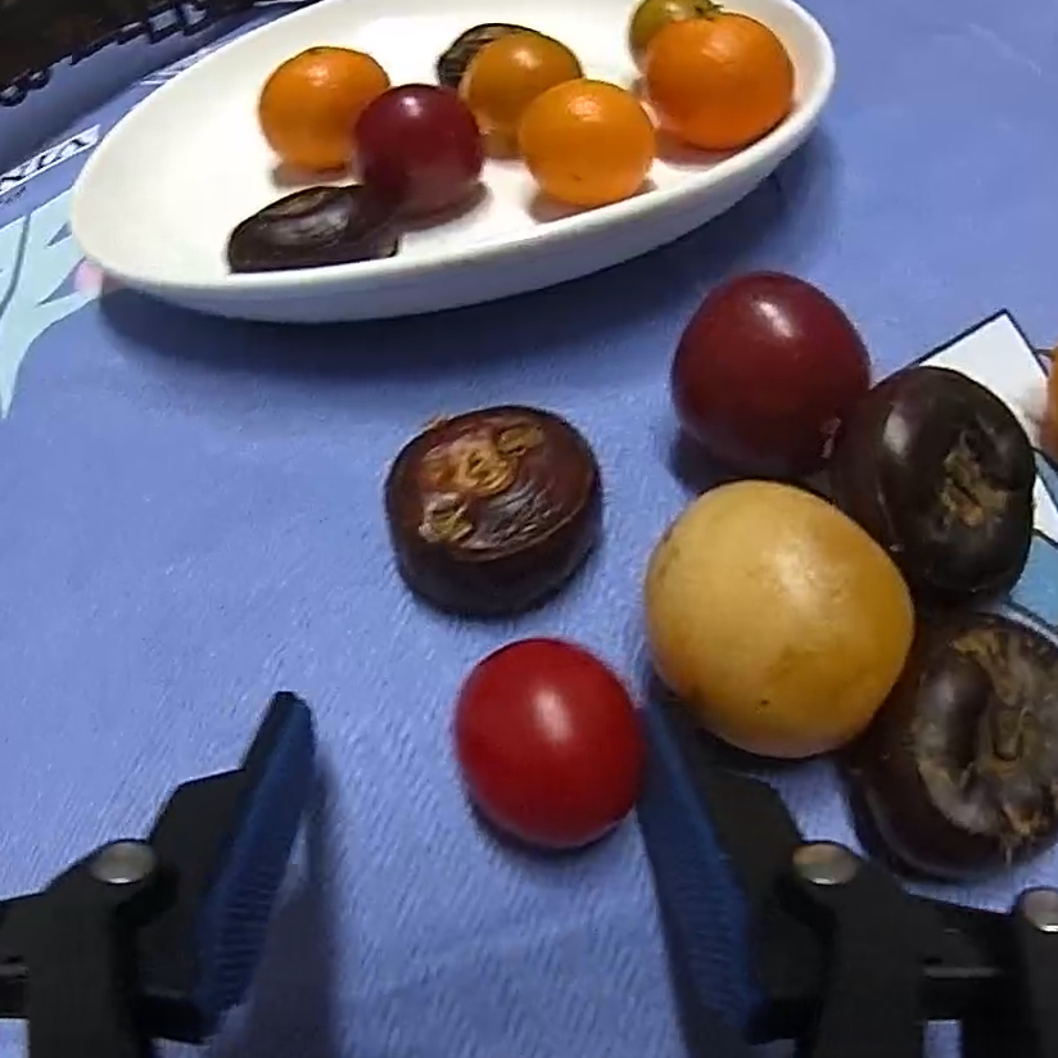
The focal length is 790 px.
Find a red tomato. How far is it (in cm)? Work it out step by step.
Location: (550, 747)
Edges: (464, 774), (637, 712)
Size in the image = sqrt((637 - 464)^2 + (774 - 712)^2) = 184 px
Actual size: about 2.6 cm
Depth = focal length * actual size / size in the image = 790 * 2.6 / 184 = 11.2 cm
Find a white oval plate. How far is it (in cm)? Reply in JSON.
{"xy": [186, 162], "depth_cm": 26.1}
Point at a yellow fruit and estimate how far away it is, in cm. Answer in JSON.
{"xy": [778, 614], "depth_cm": 9.8}
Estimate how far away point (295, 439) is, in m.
0.182
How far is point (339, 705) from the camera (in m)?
0.140
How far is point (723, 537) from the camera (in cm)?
10.6
